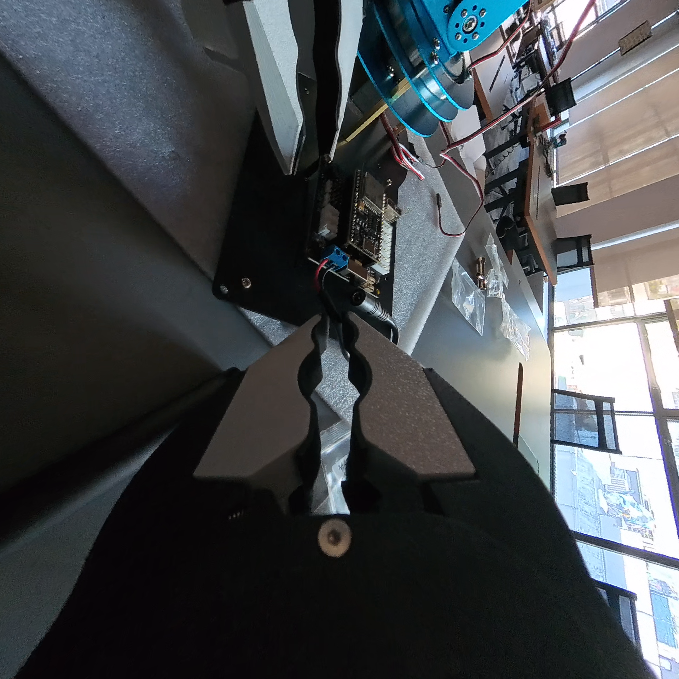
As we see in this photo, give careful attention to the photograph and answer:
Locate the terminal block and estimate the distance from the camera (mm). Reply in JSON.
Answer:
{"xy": [336, 257], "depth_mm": 150}

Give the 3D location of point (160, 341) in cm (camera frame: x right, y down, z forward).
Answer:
(-7.6, 0.1, 12.1)

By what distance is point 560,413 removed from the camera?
2206mm

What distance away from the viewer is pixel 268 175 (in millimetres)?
159

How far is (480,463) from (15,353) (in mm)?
143

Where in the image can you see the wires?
[321,279]

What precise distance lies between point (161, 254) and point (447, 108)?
206 millimetres

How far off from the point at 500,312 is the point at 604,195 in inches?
231.34

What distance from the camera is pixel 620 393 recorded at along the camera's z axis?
2.987m

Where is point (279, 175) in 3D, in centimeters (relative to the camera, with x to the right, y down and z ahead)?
(-3.5, -9.5, 16.4)

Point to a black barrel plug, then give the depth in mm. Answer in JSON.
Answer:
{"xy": [371, 305], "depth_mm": 175}

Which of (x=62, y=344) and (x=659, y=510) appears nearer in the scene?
(x=62, y=344)

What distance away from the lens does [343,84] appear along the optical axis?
15.1cm

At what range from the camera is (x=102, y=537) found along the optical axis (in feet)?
0.177

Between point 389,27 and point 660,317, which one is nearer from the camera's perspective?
point 389,27

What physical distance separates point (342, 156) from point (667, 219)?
5411 millimetres

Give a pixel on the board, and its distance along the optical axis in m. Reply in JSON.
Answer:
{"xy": [360, 220], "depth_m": 0.161}

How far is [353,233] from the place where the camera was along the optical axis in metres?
0.156

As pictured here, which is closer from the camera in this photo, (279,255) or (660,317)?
(279,255)

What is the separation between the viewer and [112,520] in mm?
56

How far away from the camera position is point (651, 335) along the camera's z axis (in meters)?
3.111
